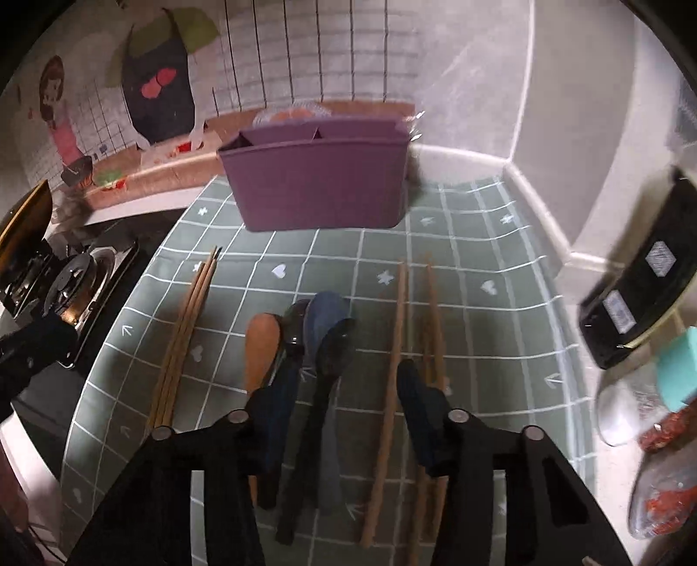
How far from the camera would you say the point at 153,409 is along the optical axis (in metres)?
0.161

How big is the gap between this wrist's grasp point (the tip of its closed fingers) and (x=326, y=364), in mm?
59

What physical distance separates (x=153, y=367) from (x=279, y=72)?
37.5cm

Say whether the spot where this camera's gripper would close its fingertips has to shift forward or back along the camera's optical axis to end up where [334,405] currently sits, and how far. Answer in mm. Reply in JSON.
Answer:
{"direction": "forward", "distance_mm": 44}

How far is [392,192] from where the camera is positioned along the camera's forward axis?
0.253m

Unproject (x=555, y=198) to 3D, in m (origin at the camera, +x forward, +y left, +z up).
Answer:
(0.206, -0.221, 0.103)

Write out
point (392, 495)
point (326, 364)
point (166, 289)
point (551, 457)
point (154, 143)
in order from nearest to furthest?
1. point (551, 457)
2. point (392, 495)
3. point (326, 364)
4. point (166, 289)
5. point (154, 143)

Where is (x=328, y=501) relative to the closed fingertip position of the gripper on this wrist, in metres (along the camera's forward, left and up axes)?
(0.001, 0.013, -0.092)

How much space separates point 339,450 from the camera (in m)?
0.153

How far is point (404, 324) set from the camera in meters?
0.211

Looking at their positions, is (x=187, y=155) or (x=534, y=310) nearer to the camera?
(x=534, y=310)

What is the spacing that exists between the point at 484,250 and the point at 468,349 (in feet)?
0.404

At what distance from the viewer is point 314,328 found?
19.2 cm

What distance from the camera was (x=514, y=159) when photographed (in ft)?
0.950

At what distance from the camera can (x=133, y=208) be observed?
386 mm

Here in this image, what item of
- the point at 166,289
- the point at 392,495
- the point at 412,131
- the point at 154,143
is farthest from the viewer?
the point at 154,143

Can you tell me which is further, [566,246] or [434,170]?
[434,170]

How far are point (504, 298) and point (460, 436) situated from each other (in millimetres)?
195

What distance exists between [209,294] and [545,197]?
1.235 feet

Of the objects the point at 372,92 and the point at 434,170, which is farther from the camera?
the point at 434,170

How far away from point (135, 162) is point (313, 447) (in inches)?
22.77

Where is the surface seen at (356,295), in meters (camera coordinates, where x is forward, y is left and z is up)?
(0.231, -0.008, 0.000)

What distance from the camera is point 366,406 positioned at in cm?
17.2

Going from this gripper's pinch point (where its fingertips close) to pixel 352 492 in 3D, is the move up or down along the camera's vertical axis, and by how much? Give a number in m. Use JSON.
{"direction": "down", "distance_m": 0.086}

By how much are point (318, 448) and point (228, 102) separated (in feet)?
1.416

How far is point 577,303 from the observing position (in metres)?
0.209

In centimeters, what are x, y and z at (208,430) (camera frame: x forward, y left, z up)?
(6.8, 4.4, -4.2)
